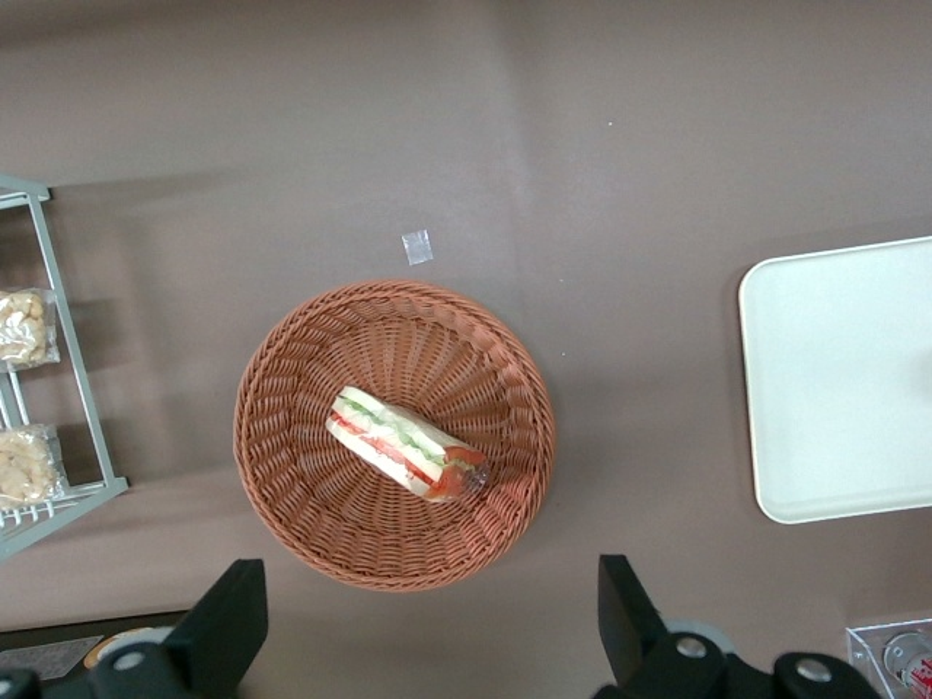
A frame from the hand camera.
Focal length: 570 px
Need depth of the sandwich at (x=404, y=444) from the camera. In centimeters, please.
about 47.9cm
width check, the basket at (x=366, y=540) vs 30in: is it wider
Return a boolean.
false
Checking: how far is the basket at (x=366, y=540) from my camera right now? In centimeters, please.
about 56.5cm
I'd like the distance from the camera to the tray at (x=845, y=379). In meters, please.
about 0.547m
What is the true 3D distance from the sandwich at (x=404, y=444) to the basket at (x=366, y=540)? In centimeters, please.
about 14.8cm
